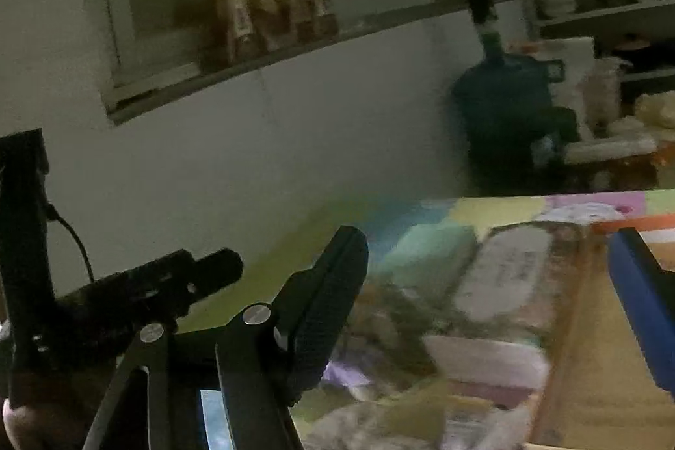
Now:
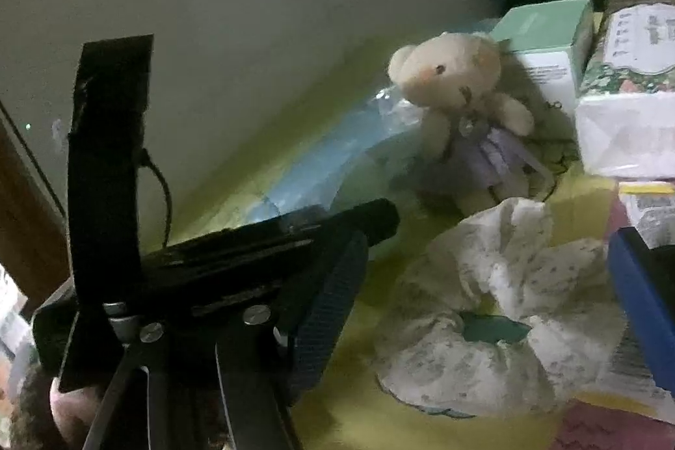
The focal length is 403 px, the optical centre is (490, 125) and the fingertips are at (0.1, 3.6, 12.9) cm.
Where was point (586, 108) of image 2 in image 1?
[430, 342]
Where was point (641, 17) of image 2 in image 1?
[503, 250]
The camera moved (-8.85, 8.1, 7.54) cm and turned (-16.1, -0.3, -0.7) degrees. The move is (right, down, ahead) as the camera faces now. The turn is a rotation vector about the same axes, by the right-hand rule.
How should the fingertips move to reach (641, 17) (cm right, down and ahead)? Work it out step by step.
In image 1: (503, 250)
Lens distortion: too large to triangulate
Depth by eye ≈ 25.1 cm
Right of the camera ≈ 10.2 cm
Down from the camera ≈ -7.3 cm
From the fingertips = (right, down, depth) − fingertips = (10.2, -7.3, 25.1) − (0.1, 3.6, 12.9) = (10.1, -10.9, 12.2) cm
Is that point where the fingertips would close? no
